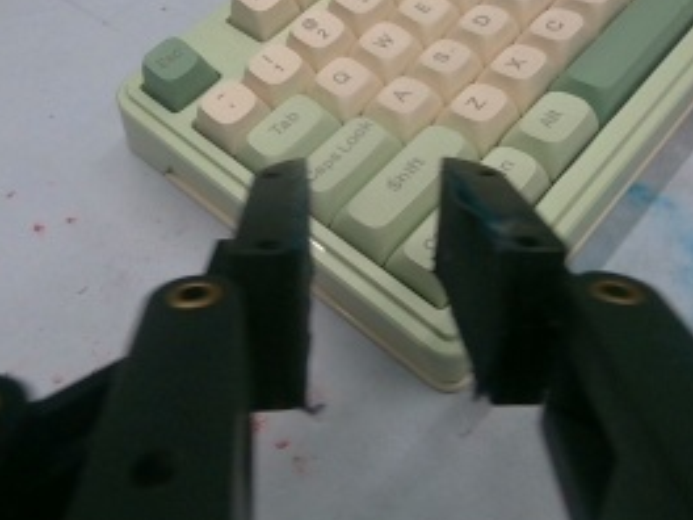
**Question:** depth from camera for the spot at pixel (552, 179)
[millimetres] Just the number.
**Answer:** 149

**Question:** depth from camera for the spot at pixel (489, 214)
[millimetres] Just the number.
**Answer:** 90

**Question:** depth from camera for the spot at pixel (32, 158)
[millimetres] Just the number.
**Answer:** 218

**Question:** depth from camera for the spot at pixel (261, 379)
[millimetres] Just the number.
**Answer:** 85

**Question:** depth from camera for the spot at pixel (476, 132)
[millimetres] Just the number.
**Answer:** 151

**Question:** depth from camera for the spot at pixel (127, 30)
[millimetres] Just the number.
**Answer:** 251

